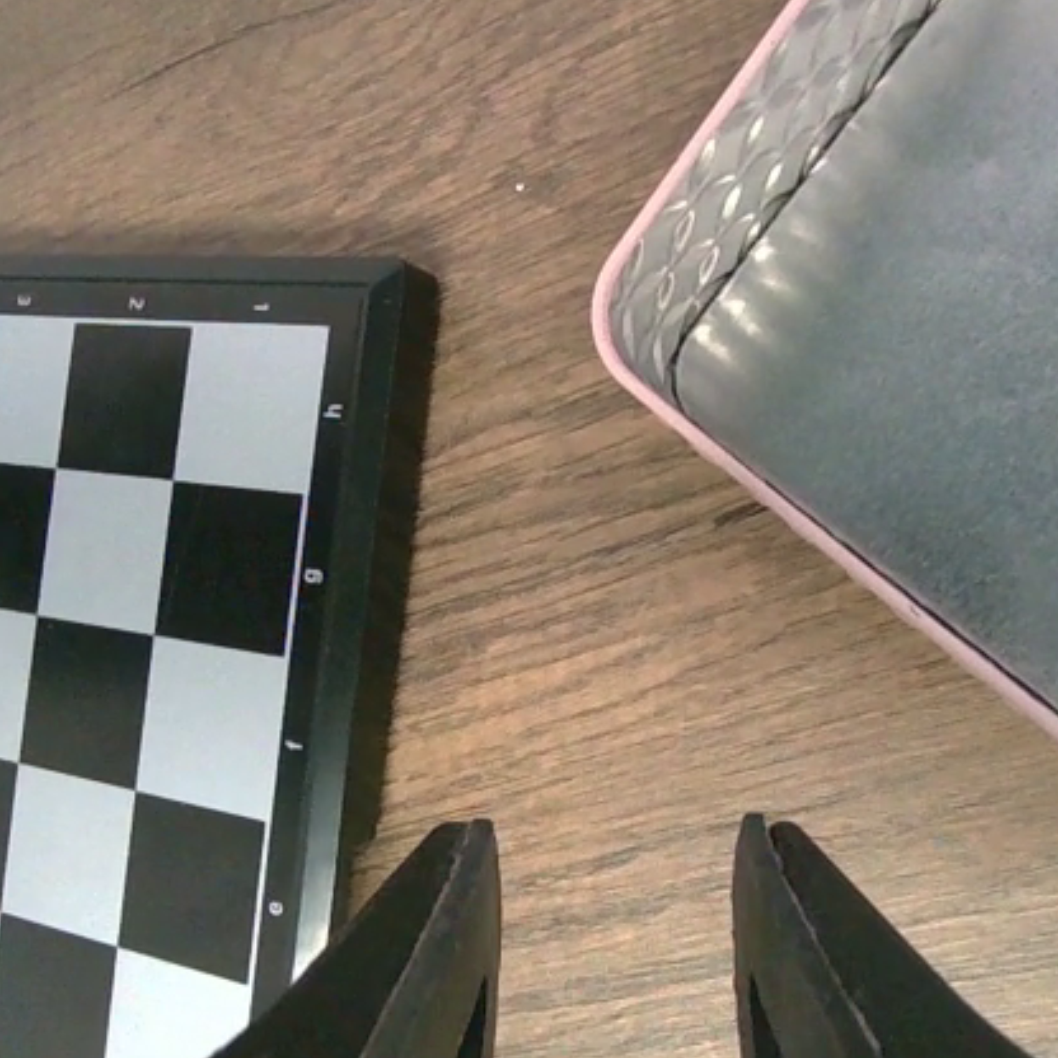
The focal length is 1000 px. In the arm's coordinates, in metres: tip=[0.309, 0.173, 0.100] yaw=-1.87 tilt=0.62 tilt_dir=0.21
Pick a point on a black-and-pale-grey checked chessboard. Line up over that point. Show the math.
Black-and-pale-grey checked chessboard: at (80, 487)
Going straight down, the gripper lands at: (774, 761)
Offset right in the image: about -0.142 m
Offset up in the image: about 0.053 m
Image right, in the arm's axes = (cos(yaw), sin(yaw)) = (cos(-1.87), sin(-1.87)) = (-0.295, -0.956)
Image up, in the arm's axes = (-sin(yaw), cos(yaw)) = (0.956, -0.295)
Move = offset right * image right + offset up * image up = -0.142 * (-0.295, -0.956) + 0.053 * (0.956, -0.295) = (0.093, 0.120) m
Target = tip + move = (0.309, 0.173) + (0.093, 0.120) = (0.402, 0.293) m
Distance to move = sqrt(0.093^2 + 0.120^2) = 0.152 m
Lined up before moving (within 0.02 m)? 0.152 >= 0.02, so no
